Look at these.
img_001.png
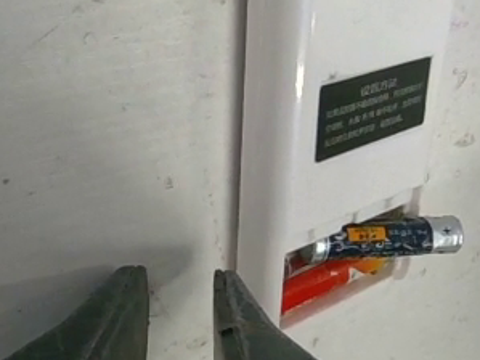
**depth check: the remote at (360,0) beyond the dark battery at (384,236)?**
No

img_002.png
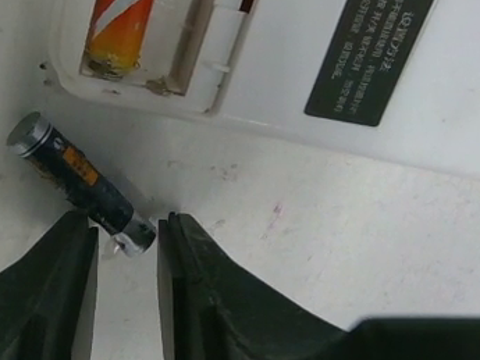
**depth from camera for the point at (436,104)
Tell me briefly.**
Its depth is about 13.2 cm.

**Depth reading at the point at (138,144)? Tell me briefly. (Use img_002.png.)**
Roughly 13.9 cm from the viewpoint.

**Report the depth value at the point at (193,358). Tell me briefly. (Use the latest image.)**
Depth: 9.3 cm.

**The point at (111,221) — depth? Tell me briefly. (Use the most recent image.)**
14.1 cm.

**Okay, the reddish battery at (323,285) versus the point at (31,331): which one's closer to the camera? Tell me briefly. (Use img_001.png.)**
The closer one is the point at (31,331).

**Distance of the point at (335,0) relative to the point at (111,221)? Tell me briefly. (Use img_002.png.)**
Approximately 7.0 cm.

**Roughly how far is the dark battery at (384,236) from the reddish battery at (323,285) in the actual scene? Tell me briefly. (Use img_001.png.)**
My estimate is 1.9 cm.

